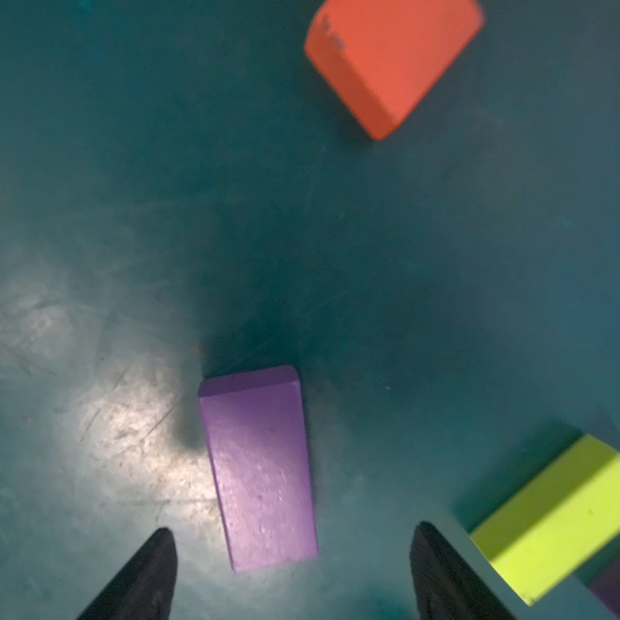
Could you tell me how far apart the purple brick near x=248, y=403 and the orange block near x=383, y=48 really are, in millimetres? Number only. 89
Can you tell whether the purple brick near x=248, y=403 is broader than 10 millimeters? Yes.
Whats the length of the purple brick near x=248, y=403
Report lengths in millimetres. Number only. 59
